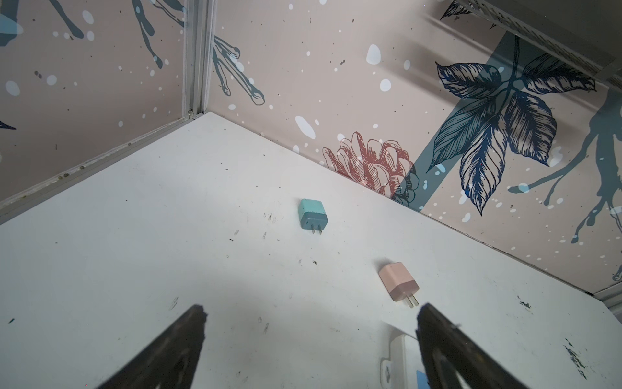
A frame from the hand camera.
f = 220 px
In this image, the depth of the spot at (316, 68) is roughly 47 centimetres.
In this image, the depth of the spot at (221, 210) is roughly 33 centimetres.
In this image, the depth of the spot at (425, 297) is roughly 36 centimetres.
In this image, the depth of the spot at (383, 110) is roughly 49 centimetres.
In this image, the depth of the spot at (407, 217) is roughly 51 centimetres.
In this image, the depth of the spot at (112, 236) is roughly 25 centimetres.
